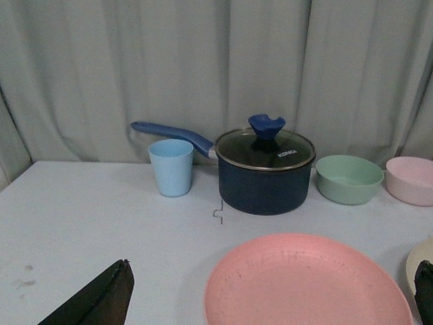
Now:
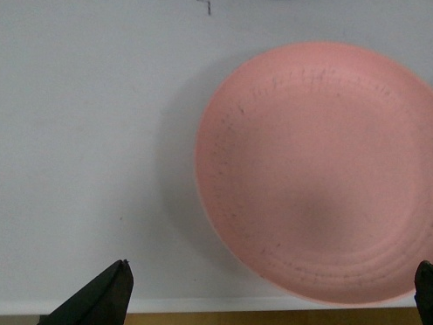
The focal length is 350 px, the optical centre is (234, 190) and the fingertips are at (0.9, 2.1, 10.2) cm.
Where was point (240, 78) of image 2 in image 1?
[238, 253]
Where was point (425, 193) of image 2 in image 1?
out of view
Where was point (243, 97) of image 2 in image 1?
[240, 266]
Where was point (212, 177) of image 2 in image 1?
[216, 314]
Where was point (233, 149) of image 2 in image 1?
[232, 299]
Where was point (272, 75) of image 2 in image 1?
[261, 254]
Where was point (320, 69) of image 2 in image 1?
[294, 251]
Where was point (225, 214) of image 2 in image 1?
out of view
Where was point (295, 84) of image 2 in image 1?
[277, 260]
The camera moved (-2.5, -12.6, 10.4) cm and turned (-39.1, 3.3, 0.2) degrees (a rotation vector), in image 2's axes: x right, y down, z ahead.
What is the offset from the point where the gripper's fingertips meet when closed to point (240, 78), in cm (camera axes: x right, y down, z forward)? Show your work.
In image 1: (238, 253)
Lens distortion: small
With the camera's turn undone = (238, 253) rotated by (39.1, -3.3, -0.2) degrees = (216, -3)
Disparity in y = -3 - 78 = -81 px
Pixels from centre = -3 - 190 = -193 px
Depth = (focal length × move down - pixels from centre × move ahead) / disparity = (350 × (-12.6) - (-193) × 10.4) / (-81) = (-4410 - (-2007.2)) / (-81) = -2402.8 / (-81) = 29.7 cm
Right of the camera = (x - centre x) × depth / focal length = (240 - 234) × 29.7 / 350 = 0.5 cm
Down from the camera = (y - centre y) × depth / focal length = (78 - 190) × 29.7 / 350 = -9.5 cm
From the fingertips = (right, down, depth) - fingertips = (0.5, -9.5, 29.7) - (0.9, 2.1, 10.2) = (-0.4, -11.6, 19.5) cm
Between the fingers? no
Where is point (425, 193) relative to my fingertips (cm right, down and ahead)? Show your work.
In image 1: out of view, so can't triangulate
Estimated depth ≈ 29.1 cm
Right of the camera ≈ 16.1 cm
Down from the camera ≈ 0.3 cm
From the fingertips = (right, down, depth) - fingertips = (16.1, 0.3, 29.1) - (0.9, 2.1, 10.2) = (15.2, -1.8, 18.9) cm
Between the fingers? no
